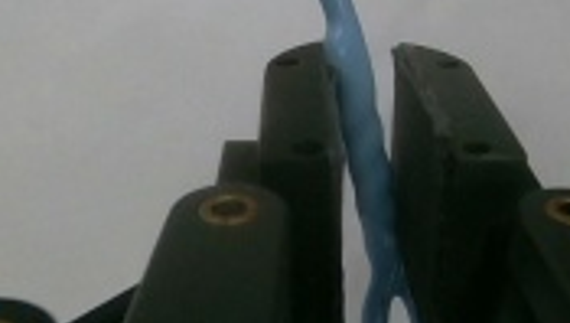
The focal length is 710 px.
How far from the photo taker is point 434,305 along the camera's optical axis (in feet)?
0.294

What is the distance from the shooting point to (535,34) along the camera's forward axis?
0.647ft

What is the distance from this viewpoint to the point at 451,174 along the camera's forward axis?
0.084 m

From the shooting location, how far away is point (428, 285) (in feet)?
0.297

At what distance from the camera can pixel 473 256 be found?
0.086m

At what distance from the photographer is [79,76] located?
0.167 m

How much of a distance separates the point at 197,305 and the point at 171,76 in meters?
0.112

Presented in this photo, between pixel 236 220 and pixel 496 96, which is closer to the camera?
pixel 236 220

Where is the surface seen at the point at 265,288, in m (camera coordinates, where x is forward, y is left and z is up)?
(0.067, 0.002, -0.012)

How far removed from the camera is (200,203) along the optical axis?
0.267 ft

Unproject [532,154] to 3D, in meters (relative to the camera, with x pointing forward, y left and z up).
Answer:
(0.182, -0.065, 0.002)

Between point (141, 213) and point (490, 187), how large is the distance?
9.3 cm

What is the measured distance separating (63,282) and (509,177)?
0.330 feet

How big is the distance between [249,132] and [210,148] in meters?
0.010

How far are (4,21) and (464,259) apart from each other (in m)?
0.128

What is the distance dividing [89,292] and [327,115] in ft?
0.259

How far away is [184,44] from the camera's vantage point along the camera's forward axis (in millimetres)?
175

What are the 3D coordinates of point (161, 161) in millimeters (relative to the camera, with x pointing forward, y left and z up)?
(163, 28, 0)

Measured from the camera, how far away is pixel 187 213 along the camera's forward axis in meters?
0.079
